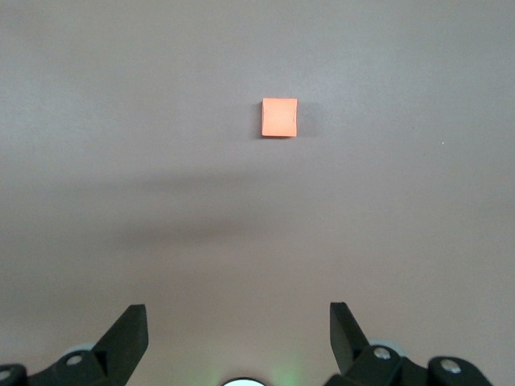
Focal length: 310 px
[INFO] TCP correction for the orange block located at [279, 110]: 1.9 inches right, then 6.3 inches up.
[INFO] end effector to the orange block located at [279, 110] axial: 15.5 inches.
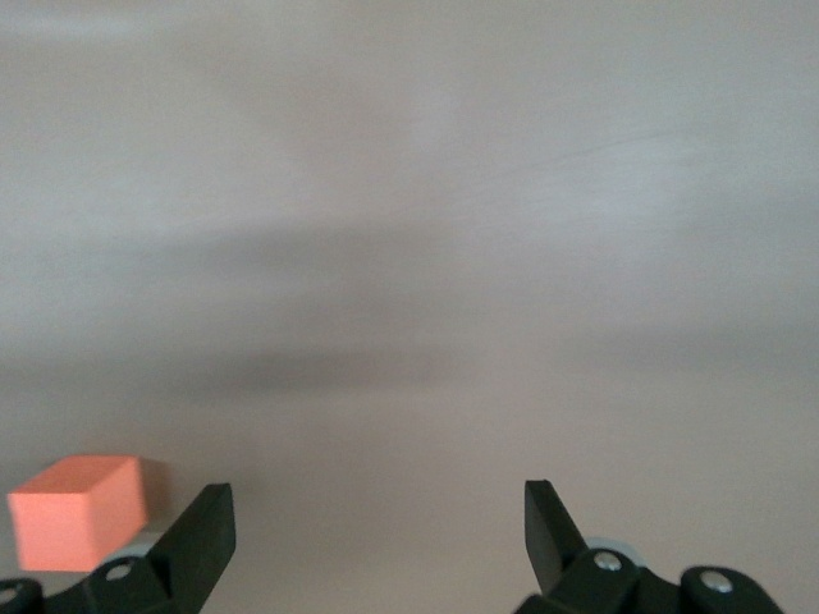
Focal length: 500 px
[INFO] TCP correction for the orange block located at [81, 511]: 8.3 inches left, then 3.7 inches down.
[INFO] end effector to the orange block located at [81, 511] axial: 6.2 inches.
